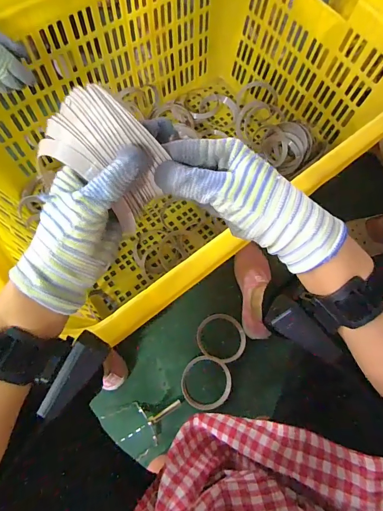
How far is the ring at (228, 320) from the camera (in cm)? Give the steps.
Edges: (196, 339), (246, 339)
Physical span ≈ 11.7 cm
Apparent span = 246 - 196 = 50 px
Focal length ≈ 330 px
Depth = focal length * physical span / apparent span = 330 * 11.7 / 50 = 77.2 cm
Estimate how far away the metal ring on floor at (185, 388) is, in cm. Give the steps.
Edges: (205, 355), (205, 411)
Physical span ≈ 12.7 cm
Apparent span = 411 - 355 = 56 px
Depth = focal length * physical span / apparent span = 330 * 12.7 / 56 = 74.8 cm
